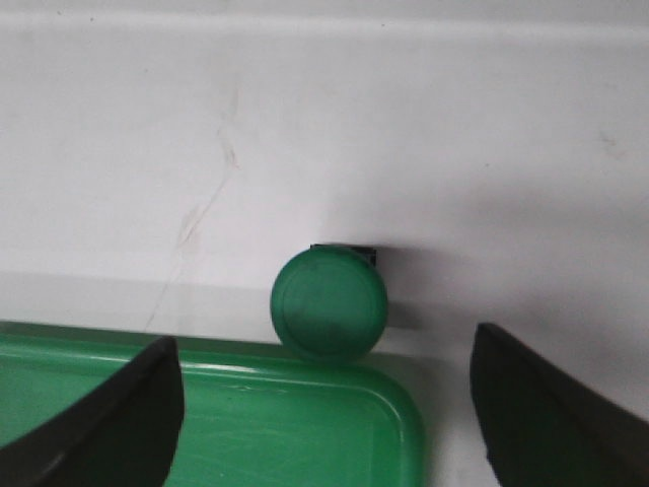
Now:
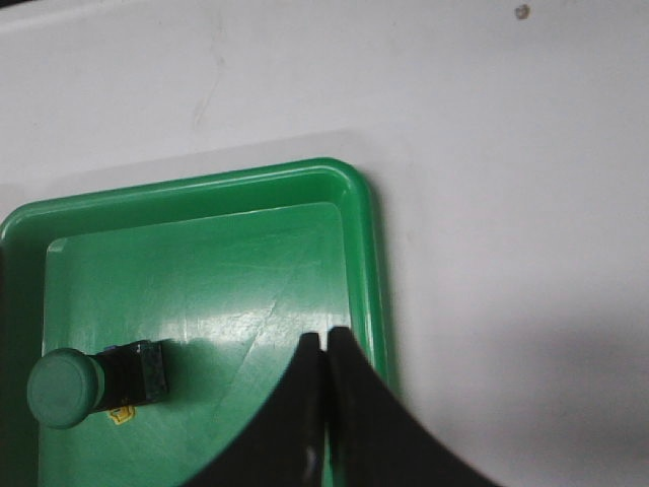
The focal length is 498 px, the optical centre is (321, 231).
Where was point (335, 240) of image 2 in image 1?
[359, 458]
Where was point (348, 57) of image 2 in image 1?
[416, 196]
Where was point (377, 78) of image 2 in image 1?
[453, 238]
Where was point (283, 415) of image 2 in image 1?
on the gripper
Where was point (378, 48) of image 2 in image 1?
[462, 193]
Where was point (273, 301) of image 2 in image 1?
out of view
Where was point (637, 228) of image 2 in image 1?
out of view
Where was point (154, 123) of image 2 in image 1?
[122, 226]
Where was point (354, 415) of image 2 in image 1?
on the gripper
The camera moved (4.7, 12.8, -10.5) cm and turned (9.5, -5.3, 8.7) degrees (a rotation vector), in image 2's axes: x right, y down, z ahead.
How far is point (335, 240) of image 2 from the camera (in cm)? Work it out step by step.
Match in image 1: (359, 458)
Lens distortion: small
Without the rotation = (359, 458) rotated by (-9.5, 5.3, -8.7) degrees = (456, 558)
Parallax in y = 558 - 240 = 318 px
Pixels from centre = 558 - 231 = 327 px
Depth = (focal length · move down - pixels from centre · move ahead) / parallax = (498 · 12.8 - 327 · (-10.5)) / 318 = (6374.4 - (-3433.5)) / 318 = 9807.9 / 318 = 30.8 cm
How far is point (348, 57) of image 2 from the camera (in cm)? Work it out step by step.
Match in image 1: (416, 196)
Lens distortion: small
Without the rotation = (416, 196) rotated by (-9.5, 5.3, -8.7) degrees = (464, 261)
Parallax in y = 261 - 57 = 204 px
Pixels from centre = 261 - 231 = 30 px
Depth = (focal length · move down - pixels from centre · move ahead) / parallax = (498 · 12.8 - 30 · (-10.5)) / 204 = (6374.4 - (-315)) / 204 = 6689.4 / 204 = 32.8 cm
